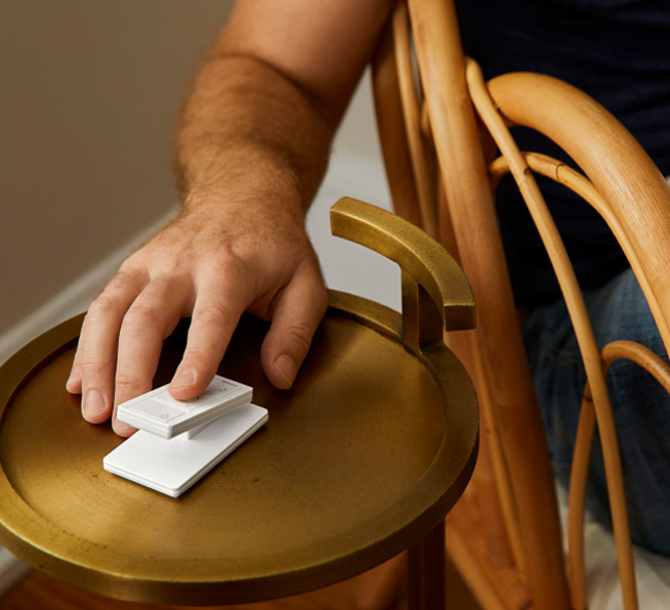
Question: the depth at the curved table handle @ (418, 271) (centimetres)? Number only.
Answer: 71.9

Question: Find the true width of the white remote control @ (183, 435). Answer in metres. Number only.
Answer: 0.053

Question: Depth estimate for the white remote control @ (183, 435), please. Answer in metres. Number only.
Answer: 0.674

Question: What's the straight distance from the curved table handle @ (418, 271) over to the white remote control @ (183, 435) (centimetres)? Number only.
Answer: 16.6

